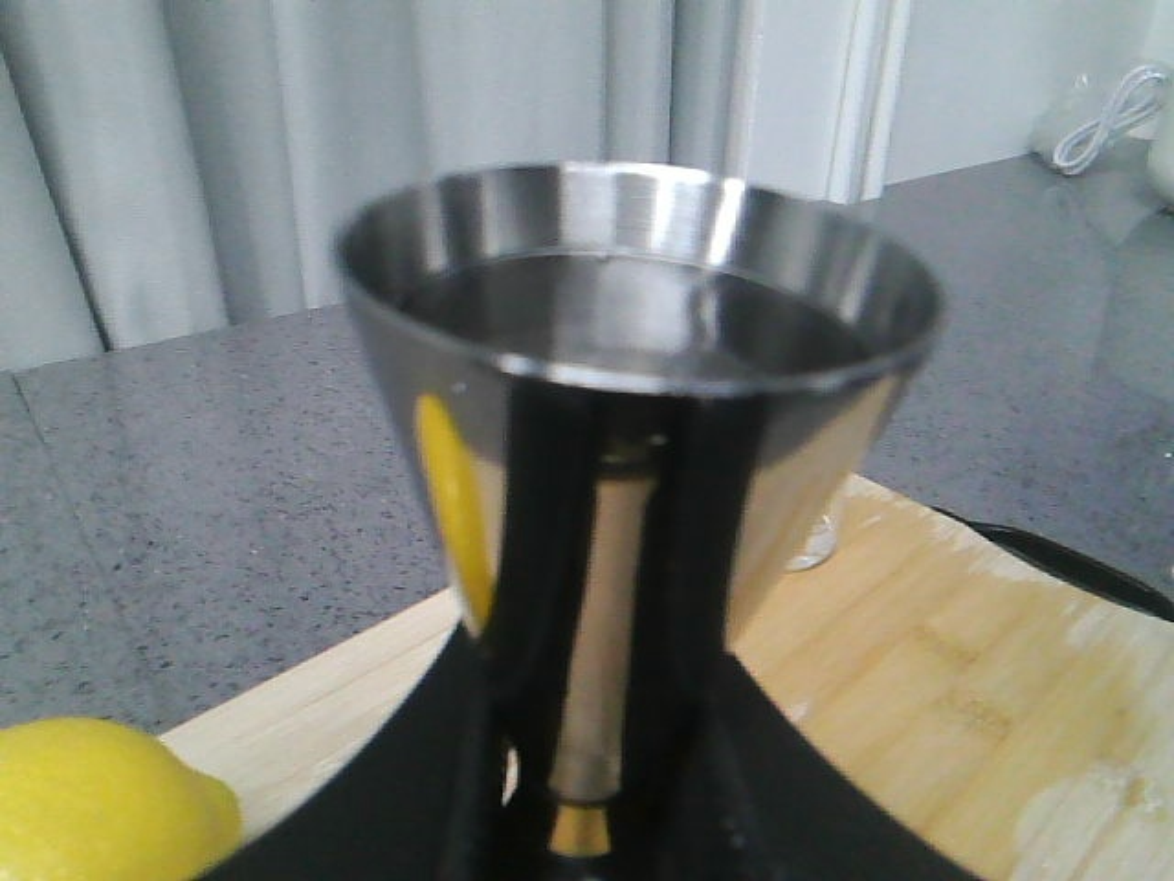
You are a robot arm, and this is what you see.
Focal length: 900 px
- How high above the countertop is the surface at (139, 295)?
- 2.6 cm
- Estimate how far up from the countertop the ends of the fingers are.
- 14.2 cm
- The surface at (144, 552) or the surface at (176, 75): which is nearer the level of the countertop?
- the surface at (144, 552)
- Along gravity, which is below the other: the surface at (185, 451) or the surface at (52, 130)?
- the surface at (185, 451)
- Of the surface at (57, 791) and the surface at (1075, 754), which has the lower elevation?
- the surface at (1075, 754)
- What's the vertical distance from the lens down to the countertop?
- 22.6 cm
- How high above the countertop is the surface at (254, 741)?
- 1.9 cm
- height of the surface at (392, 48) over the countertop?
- 14.9 cm
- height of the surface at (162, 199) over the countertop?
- 8.1 cm
